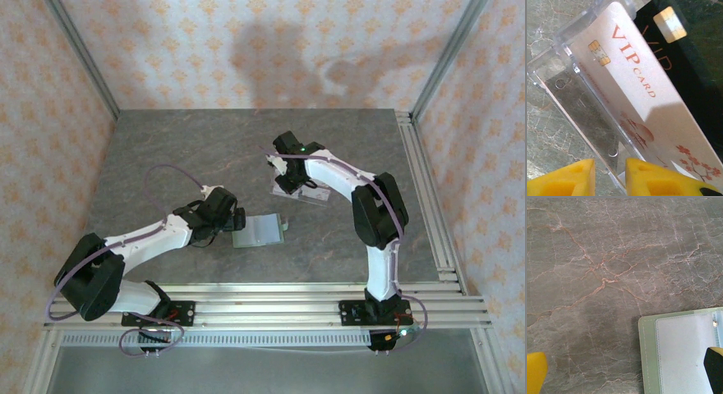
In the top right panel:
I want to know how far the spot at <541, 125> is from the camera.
The depth is 135 millimeters.

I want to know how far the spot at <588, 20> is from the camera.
The depth is 127 millimeters.

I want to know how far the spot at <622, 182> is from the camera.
The depth is 154 millimeters.

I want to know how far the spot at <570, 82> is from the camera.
The depth is 133 millimeters.

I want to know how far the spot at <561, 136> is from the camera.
The depth is 139 millimeters.

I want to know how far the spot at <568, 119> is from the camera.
The depth is 138 millimeters.

